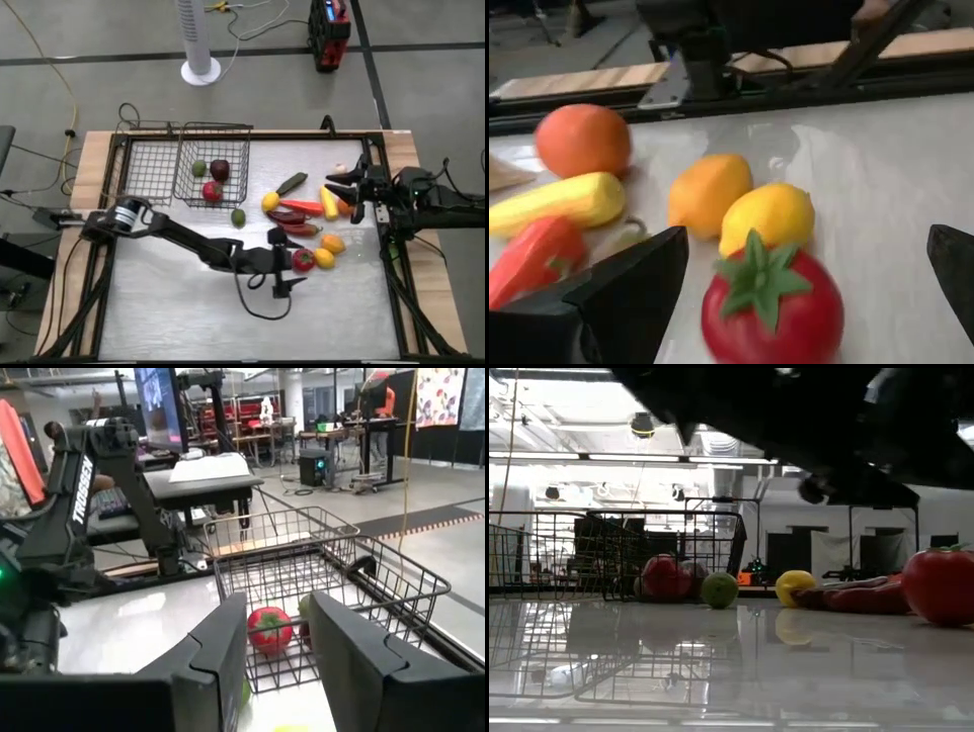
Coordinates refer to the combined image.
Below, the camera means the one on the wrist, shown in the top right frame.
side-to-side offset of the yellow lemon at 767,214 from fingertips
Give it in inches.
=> Left by 0.7 in.
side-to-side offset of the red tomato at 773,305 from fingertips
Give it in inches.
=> Left by 0.5 in.
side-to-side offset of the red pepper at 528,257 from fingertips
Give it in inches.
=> Left by 6.6 in.
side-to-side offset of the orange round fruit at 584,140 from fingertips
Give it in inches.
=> Left by 6.7 in.
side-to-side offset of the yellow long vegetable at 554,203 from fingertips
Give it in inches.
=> Left by 7.0 in.
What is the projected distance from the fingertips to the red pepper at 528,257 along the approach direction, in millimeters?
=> 79 mm.
